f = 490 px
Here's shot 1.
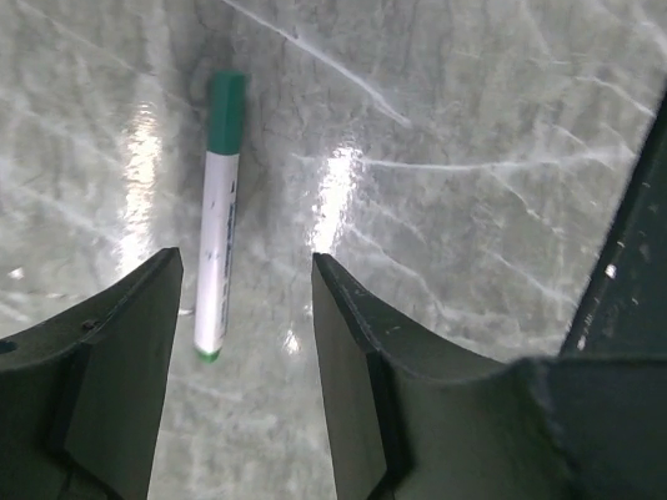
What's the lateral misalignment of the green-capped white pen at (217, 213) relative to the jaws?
left: 1.4 cm
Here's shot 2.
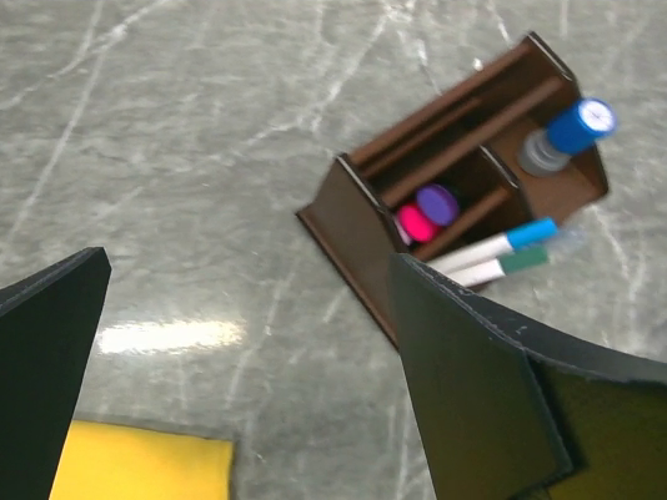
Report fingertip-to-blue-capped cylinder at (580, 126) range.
about 27.4 cm
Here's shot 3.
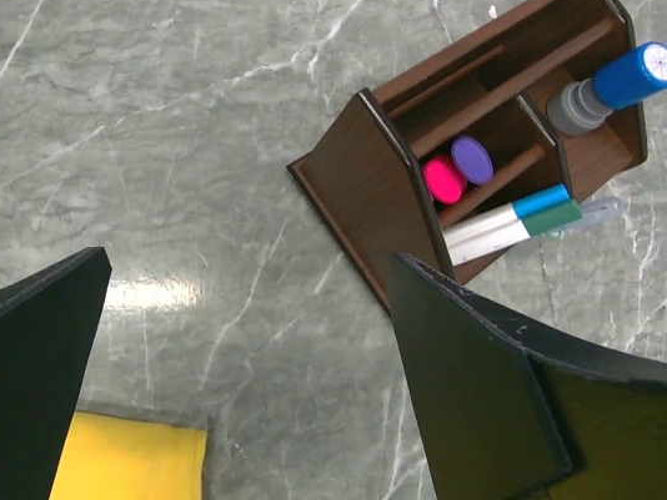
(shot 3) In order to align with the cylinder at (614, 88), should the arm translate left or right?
right
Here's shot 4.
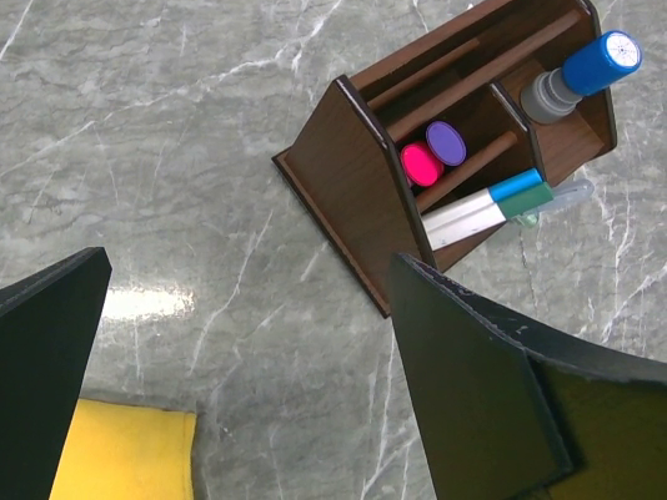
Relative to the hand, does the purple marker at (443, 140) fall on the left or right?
right
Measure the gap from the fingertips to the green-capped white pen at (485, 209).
about 21.8 cm
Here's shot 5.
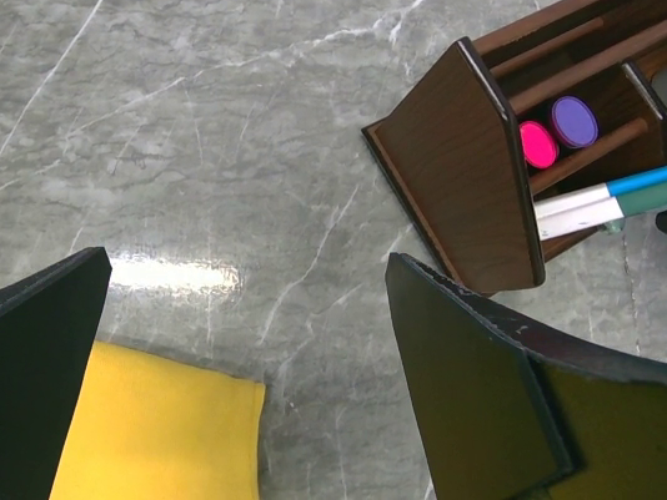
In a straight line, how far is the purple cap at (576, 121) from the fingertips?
about 18.5 cm
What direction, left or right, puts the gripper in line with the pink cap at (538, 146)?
right
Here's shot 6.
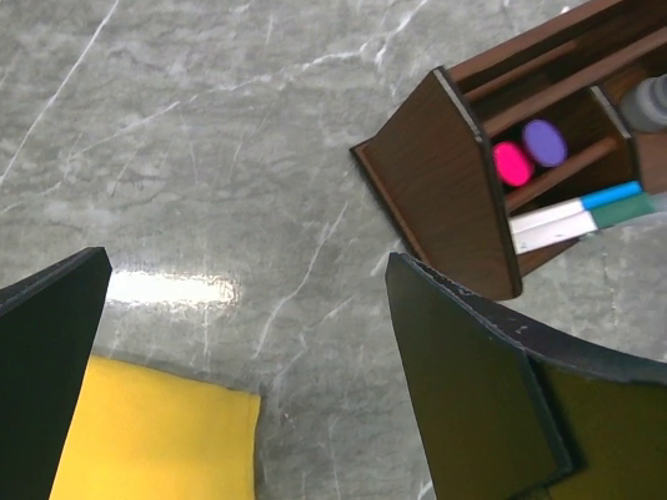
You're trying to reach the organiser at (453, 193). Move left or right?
right
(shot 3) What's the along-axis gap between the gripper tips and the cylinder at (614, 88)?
about 15.0 cm
